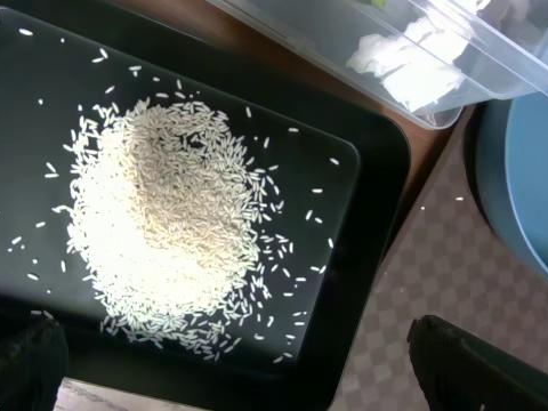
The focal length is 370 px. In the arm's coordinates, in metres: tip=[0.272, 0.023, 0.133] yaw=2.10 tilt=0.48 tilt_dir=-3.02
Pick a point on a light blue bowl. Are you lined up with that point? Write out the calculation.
Light blue bowl: at (536, 161)
Spot straight below the gripper: (189, 256)
Offset right in the picture ≈ 0.258 m
Offset up in the picture ≈ 0.066 m
Picture right, in the arm's axes = (cos(yaw), sin(yaw)) = (cos(2.10), sin(2.10)) = (-0.505, 0.863)
Picture up, in the arm's axes = (-sin(yaw), cos(yaw)) = (-0.863, -0.505)
Move = offset right · picture right + offset up · picture up = 0.258 · (-0.505, 0.863) + 0.066 · (-0.863, -0.505) = (-0.187, 0.189) m
New position = tip + move = (0.272, 0.023) + (-0.187, 0.189) = (0.085, 0.212) m
Length of the move = √((-0.187)² + 0.189²) = 0.266 m
Lined up (within 0.02 m)? 0.266 ≥ 0.02, so no
